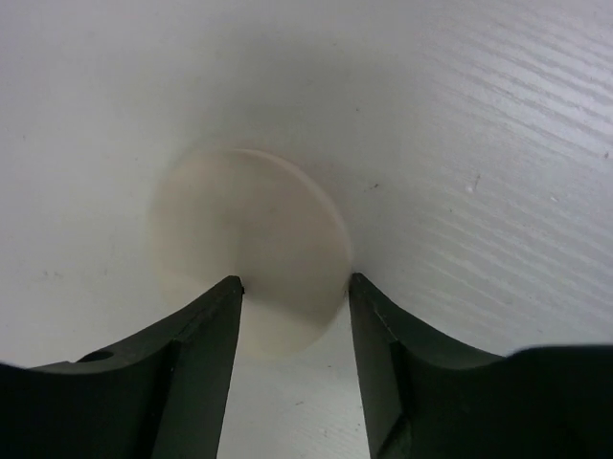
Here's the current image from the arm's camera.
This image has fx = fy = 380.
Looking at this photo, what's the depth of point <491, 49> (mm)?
Roughly 114 mm
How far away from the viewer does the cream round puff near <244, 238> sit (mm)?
Roughly 148 mm
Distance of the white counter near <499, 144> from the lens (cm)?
Roughly 12.1 cm
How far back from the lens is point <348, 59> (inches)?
Roughly 4.9 in
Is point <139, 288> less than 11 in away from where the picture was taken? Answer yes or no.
Yes
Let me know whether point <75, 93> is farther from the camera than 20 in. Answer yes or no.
No
